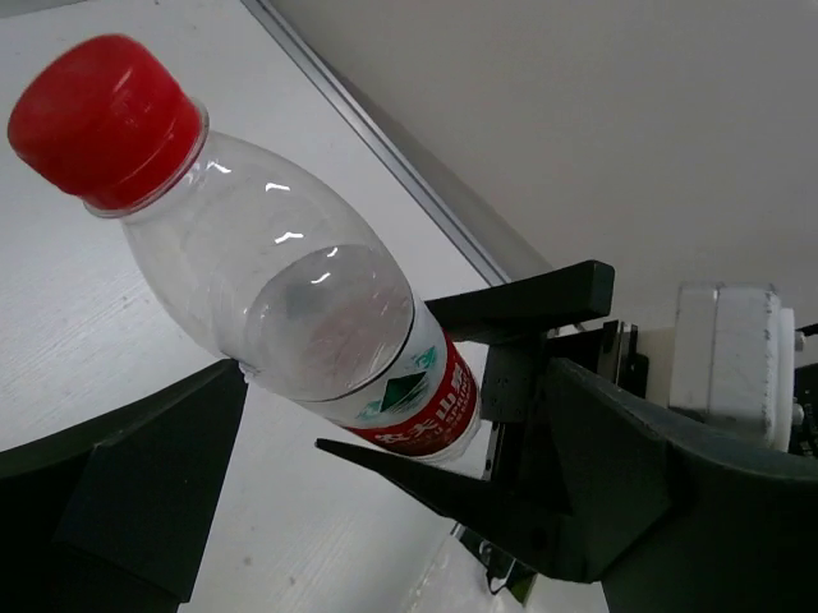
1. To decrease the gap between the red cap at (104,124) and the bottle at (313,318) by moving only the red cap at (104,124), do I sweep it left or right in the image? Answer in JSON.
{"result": "right"}
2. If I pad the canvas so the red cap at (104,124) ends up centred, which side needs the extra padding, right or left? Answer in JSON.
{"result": "left"}
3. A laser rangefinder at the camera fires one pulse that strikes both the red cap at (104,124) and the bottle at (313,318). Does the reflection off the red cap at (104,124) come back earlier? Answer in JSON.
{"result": "yes"}
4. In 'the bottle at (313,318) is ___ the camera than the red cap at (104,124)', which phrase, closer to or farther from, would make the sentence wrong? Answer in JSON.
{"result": "closer to"}
